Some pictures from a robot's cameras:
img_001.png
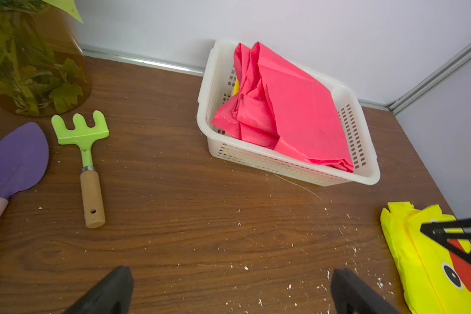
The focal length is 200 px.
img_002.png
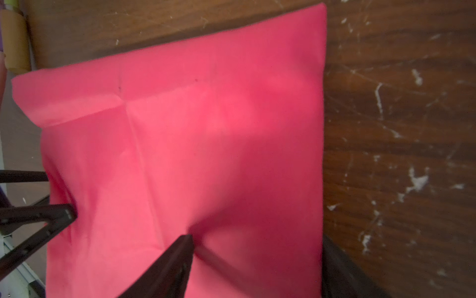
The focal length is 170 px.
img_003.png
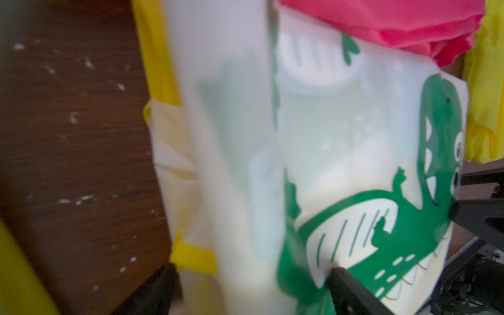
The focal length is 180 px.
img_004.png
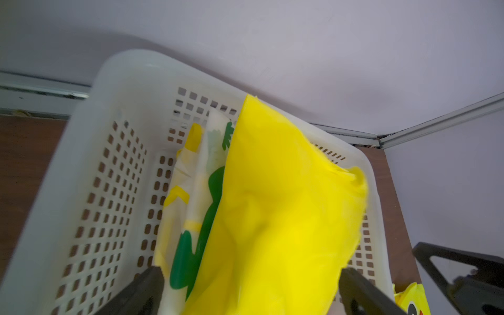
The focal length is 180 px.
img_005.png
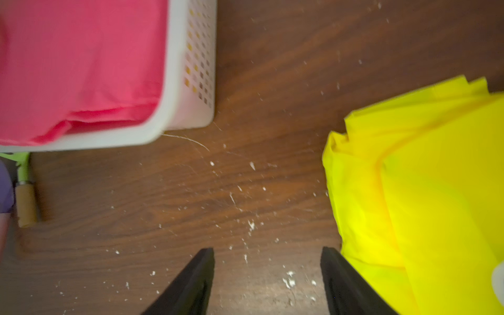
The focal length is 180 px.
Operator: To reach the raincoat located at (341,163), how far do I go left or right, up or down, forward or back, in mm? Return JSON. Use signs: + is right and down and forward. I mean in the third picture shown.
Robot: {"right_mm": 41, "down_mm": -53, "forward_mm": 12}
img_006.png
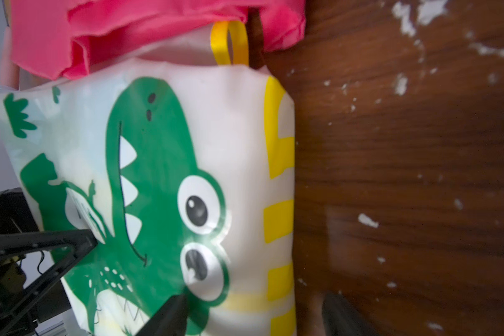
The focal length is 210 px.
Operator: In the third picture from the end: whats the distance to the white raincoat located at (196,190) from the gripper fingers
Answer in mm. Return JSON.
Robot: {"estimate_mm": 66}
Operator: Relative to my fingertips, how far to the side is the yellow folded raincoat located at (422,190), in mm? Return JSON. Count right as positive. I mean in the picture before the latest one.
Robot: {"right_mm": 125}
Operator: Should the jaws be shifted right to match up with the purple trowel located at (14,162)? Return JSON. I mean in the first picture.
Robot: {"estimate": false}
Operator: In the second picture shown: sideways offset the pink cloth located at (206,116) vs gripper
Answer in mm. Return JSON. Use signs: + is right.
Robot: {"right_mm": -23}
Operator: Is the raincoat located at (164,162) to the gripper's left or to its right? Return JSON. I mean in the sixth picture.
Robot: {"estimate": "left"}
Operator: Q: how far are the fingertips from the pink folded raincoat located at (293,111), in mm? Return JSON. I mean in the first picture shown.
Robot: {"estimate_mm": 308}
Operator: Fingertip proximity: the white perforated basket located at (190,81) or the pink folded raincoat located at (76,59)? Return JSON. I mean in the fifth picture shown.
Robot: {"estimate": "white perforated basket"}
